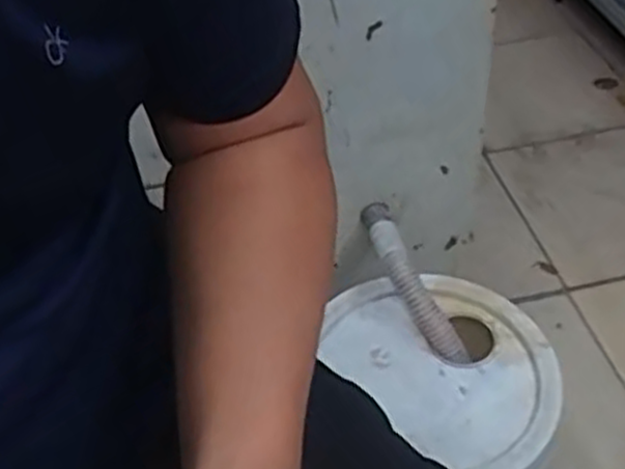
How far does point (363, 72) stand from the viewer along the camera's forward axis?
913 mm

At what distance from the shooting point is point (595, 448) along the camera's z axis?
1264 mm

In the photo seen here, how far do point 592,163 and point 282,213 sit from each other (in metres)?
1.39

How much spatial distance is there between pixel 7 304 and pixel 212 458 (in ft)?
0.35

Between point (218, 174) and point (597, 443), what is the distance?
105.3cm

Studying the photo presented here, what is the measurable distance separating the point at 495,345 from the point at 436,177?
0.708ft

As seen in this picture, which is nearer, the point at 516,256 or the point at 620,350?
the point at 620,350

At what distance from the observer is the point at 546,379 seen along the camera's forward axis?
3.068 feet

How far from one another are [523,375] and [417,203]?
0.823 ft

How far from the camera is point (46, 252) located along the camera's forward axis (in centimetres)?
33.6

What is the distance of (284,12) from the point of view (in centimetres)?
40.9

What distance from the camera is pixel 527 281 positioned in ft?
5.00

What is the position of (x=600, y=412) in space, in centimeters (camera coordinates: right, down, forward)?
(45.2, 27.9, 130.8)

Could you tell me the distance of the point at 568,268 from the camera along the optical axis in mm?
1502

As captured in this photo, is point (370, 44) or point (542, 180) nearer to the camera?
point (370, 44)

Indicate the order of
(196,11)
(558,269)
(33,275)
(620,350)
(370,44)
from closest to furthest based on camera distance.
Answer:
(33,275), (196,11), (370,44), (620,350), (558,269)

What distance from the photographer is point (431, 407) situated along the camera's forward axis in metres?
0.94

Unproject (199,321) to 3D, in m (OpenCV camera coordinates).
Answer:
(-0.051, 0.039, 0.372)

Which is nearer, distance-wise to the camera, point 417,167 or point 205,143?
point 205,143

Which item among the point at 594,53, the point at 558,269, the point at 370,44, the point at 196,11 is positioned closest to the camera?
the point at 196,11

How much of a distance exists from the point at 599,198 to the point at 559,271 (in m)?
0.20

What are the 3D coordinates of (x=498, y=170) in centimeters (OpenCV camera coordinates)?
(37.3, -12.8, 167.4)

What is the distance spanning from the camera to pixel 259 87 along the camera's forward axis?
0.40 metres
